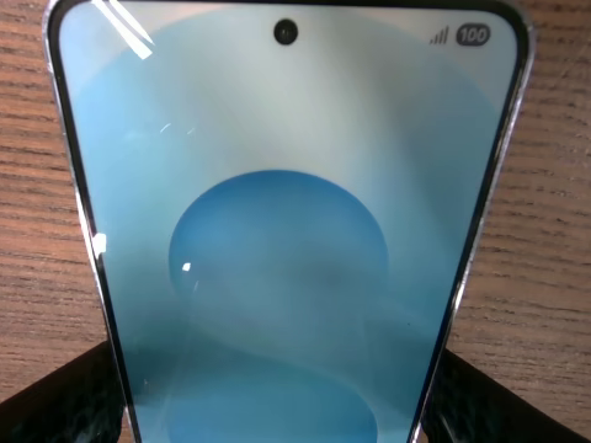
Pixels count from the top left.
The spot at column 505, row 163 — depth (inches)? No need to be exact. 3
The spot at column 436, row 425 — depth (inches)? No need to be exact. 4
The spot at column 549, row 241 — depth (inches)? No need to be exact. 3
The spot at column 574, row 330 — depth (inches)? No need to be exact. 4
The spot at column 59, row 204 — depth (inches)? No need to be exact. 3
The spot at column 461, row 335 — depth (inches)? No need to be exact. 4
